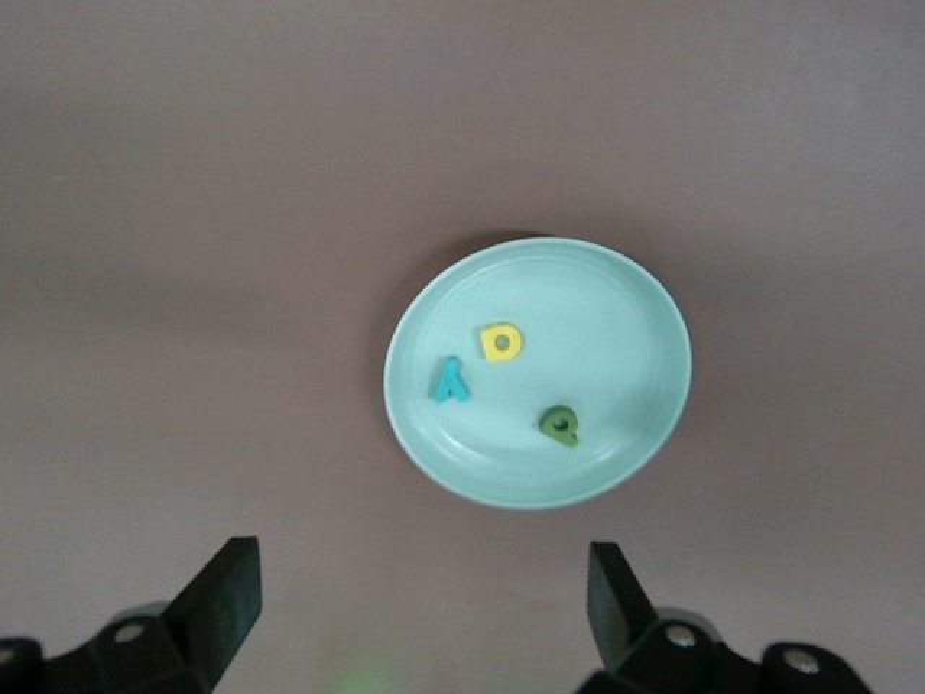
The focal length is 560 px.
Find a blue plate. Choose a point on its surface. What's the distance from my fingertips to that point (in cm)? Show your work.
Where the fingertips would meet: pixel (429, 553), depth ≈ 16.4 cm
Blue plate: pixel (604, 353), depth ≈ 37.5 cm
Ahead = object depth - fingertip depth = 37.5 - 16.4 = 21.1 cm
Right of the fingertips ≈ 10.4 cm
Down from the fingertips ≈ -5.7 cm
Straight-line distance = √(ahead² + right² + down²) = √(21.1² + 10.4² + (-5.7)²) = 24.2 cm
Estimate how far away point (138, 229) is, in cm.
33.6
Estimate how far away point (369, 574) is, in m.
0.464
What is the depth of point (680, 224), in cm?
34.4
